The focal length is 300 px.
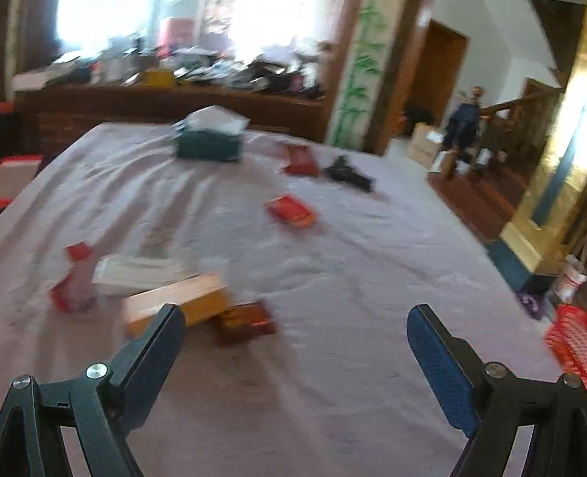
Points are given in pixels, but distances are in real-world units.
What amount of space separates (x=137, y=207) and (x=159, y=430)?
34.3cm

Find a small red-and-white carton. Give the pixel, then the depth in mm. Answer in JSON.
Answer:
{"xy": [73, 278], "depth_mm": 252}

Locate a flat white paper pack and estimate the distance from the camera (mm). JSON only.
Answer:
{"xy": [137, 273], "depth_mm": 310}

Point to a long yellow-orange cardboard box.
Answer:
(175, 298)

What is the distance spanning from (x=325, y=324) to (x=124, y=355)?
0.286 metres

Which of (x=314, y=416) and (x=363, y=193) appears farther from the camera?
(x=363, y=193)

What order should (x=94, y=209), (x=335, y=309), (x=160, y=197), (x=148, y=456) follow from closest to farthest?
1. (x=148, y=456)
2. (x=335, y=309)
3. (x=94, y=209)
4. (x=160, y=197)

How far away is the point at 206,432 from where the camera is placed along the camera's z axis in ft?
0.696

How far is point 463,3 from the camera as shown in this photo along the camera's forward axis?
3.233 m

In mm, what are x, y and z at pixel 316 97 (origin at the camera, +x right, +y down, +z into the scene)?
(81, -491, 967)

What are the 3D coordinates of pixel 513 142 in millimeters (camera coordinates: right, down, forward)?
(2620, -1106, 2730)

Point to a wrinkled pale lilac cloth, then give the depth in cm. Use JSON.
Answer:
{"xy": [348, 251], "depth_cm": 46.4}

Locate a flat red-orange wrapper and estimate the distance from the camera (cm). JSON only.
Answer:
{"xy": [290, 210], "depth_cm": 50.1}

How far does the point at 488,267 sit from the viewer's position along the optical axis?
501mm

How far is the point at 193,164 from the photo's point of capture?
0.584 m

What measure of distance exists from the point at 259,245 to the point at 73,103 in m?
0.929

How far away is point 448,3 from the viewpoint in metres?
3.267

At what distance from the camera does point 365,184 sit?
654 mm

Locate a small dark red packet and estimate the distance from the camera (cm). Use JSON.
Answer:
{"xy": [245, 322], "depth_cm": 28.5}

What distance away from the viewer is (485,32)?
354.5 centimetres

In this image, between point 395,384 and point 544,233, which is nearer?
point 395,384

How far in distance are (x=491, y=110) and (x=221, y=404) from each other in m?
3.344

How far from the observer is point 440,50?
3.856 m
